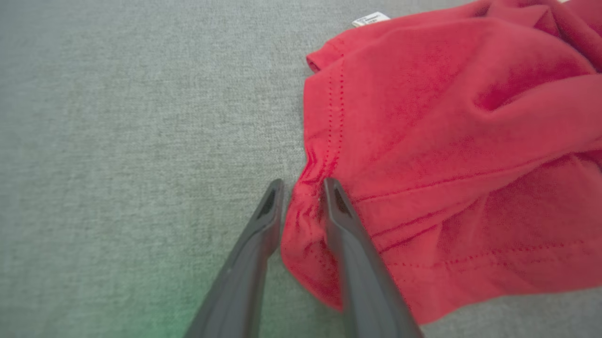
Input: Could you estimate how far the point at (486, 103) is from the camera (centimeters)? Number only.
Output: 8.7
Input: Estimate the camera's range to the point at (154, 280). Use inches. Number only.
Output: 3.3
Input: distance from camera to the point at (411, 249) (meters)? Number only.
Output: 0.096
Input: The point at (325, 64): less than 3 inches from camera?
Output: no
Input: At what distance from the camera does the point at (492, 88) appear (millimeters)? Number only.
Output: 86
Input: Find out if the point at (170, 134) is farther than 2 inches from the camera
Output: yes
